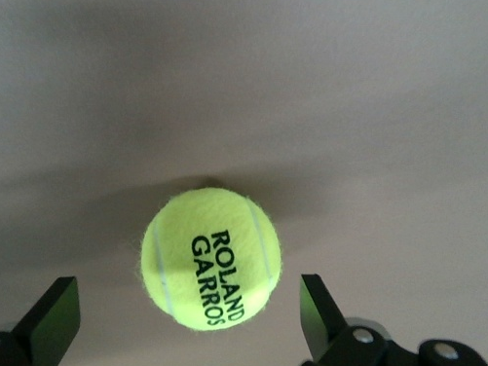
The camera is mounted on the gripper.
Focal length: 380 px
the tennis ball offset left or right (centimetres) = right 1
